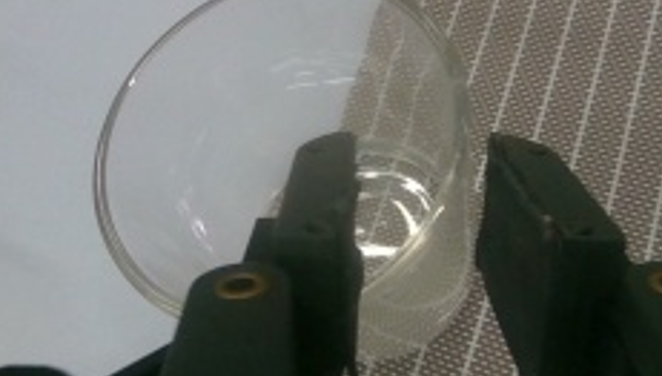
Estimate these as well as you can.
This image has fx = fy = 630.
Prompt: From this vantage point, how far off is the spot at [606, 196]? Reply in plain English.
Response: That's 17.8 cm.

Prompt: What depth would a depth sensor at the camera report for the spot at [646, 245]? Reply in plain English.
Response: Depth: 16.9 cm.

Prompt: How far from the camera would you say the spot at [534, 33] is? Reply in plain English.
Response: Maybe 20.3 cm.

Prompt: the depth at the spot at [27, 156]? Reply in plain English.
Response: About 24.7 cm from the camera.

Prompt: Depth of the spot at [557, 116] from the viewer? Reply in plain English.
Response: I'd say 19.0 cm.

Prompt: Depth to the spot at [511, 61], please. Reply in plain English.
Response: That's 20.2 cm.

